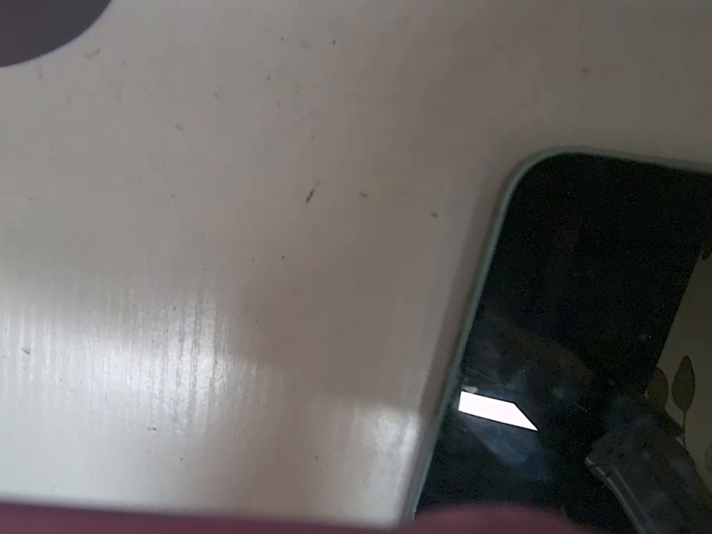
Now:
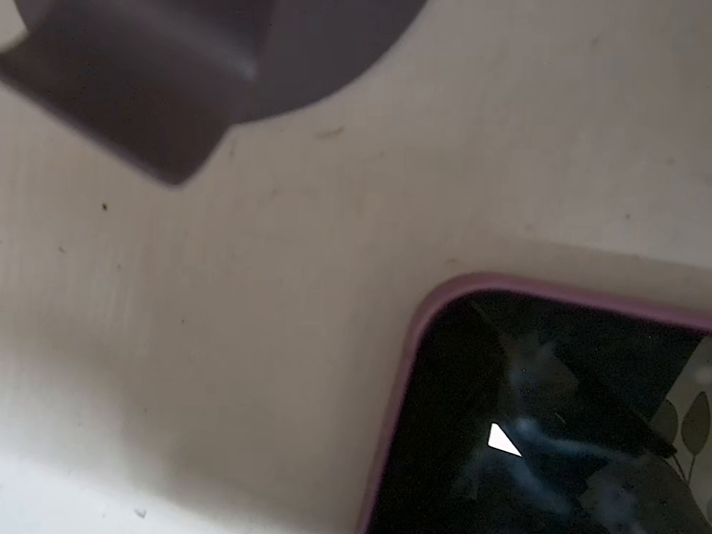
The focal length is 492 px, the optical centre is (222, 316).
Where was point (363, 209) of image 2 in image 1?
[121, 99]
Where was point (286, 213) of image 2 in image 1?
[78, 110]
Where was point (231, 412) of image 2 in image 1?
[71, 259]
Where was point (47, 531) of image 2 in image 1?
out of view
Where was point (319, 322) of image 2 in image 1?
[111, 182]
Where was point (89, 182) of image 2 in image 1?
out of view
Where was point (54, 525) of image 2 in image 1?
out of view
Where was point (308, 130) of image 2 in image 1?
[80, 54]
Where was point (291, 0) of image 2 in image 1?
out of view
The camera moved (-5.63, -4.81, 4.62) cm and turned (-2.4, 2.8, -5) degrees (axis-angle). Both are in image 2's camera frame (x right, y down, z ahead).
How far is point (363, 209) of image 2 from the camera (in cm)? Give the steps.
Same point in image 1: (121, 99)
Lens distortion: small, but non-square pixels can throw off triangulation
Depth by eye ≈ 9.1 cm
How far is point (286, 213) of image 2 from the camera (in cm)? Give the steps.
Same point in image 1: (78, 110)
Lens distortion: small, but non-square pixels can throw off triangulation
Depth by eye ≈ 9.4 cm
